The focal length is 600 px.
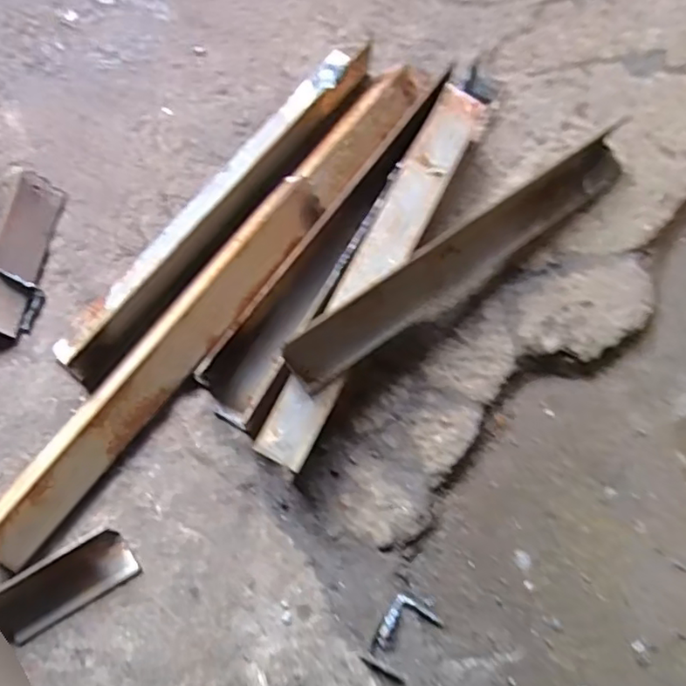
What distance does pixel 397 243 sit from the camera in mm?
506

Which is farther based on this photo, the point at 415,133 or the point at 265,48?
the point at 265,48

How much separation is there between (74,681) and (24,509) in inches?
5.40

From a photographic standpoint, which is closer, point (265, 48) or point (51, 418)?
point (51, 418)

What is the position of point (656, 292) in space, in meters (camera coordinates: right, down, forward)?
(0.280, -0.041, 0.557)

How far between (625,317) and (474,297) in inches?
5.17

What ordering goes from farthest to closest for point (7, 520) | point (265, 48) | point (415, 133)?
1. point (265, 48)
2. point (415, 133)
3. point (7, 520)

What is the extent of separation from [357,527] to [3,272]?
0.37 m

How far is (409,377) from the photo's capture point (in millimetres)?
511

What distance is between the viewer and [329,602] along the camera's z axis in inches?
17.50

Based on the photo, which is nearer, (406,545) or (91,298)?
(406,545)

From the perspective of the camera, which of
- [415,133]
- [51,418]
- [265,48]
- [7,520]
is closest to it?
[7,520]

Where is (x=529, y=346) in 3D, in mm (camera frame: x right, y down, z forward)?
(159, 6, 522)

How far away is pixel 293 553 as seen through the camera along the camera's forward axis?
0.46 meters

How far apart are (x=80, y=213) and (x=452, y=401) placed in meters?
0.37

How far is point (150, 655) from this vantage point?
1.392 feet

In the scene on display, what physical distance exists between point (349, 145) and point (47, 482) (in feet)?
1.24

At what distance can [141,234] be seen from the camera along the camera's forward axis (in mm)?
549

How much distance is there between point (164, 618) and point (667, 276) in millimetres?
528

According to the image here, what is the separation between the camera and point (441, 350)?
0.52 meters

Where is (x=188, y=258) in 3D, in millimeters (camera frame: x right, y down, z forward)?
(-131, -68, 514)

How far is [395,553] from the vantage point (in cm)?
46.5

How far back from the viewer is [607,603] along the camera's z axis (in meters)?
0.46
